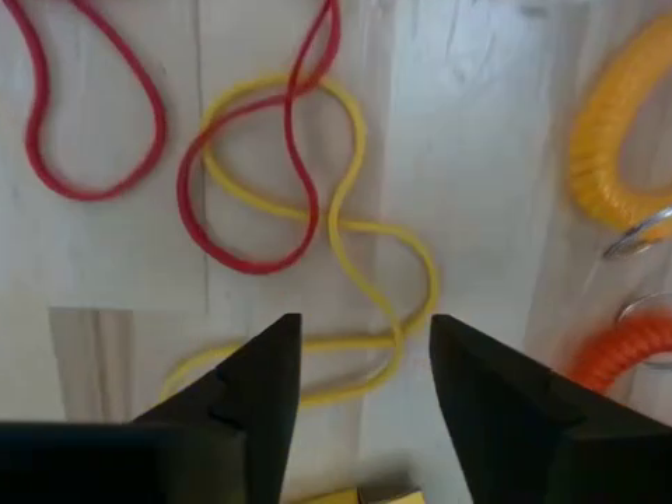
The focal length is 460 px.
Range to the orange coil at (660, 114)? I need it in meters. 0.109 meters
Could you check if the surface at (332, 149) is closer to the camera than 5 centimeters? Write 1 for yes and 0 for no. 0
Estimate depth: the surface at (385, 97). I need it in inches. 4.2 inches
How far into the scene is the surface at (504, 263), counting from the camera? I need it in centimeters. 11.9 centimeters
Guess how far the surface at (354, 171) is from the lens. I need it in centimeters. 11.1 centimeters
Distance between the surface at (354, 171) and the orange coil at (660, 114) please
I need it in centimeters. 7.4 centimeters
